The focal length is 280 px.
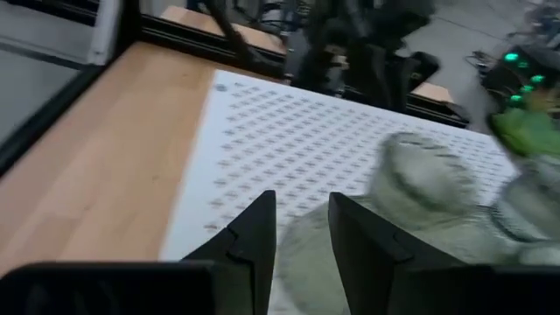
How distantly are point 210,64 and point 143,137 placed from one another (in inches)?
8.92

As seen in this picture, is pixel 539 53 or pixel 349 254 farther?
pixel 539 53

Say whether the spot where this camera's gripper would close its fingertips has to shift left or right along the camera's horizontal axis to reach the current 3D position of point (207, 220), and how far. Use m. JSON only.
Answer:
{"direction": "left", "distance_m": 0.052}

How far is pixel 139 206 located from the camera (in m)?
0.32

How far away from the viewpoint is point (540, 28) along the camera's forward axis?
314.5 cm

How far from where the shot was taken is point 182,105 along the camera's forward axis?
0.45 m

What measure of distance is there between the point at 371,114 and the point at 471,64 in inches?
155.54

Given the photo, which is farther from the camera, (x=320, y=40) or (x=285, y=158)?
(x=320, y=40)

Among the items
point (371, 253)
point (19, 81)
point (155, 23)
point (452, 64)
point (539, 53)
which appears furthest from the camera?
point (452, 64)

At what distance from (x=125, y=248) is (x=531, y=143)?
50.1 cm

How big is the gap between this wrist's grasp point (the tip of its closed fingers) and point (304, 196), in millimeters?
88

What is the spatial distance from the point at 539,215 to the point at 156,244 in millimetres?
308

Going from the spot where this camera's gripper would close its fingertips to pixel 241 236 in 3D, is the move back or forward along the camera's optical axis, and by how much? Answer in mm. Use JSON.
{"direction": "back", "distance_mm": 40}

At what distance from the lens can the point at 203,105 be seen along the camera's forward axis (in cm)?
46.2

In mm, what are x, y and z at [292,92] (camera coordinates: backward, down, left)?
(-277, -63, -14)

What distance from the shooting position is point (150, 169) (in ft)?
1.17

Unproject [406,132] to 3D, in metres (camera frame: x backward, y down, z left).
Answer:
(-0.286, -0.025, -0.130)

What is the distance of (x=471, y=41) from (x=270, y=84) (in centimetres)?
436.2

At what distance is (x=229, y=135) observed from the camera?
215mm

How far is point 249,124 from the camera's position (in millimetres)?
229

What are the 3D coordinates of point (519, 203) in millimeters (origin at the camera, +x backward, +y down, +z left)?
(-137, 23, -118)

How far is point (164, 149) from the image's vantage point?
38.2 centimetres

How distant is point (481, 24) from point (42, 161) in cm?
485.7

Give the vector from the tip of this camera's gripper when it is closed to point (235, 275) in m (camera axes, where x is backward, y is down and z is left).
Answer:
(0.061, 0.002, 0.018)

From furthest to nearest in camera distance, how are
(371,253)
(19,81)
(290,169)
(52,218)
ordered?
(19,81), (52,218), (290,169), (371,253)

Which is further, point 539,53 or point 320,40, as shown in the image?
point 539,53

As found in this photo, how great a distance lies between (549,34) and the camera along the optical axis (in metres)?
3.03
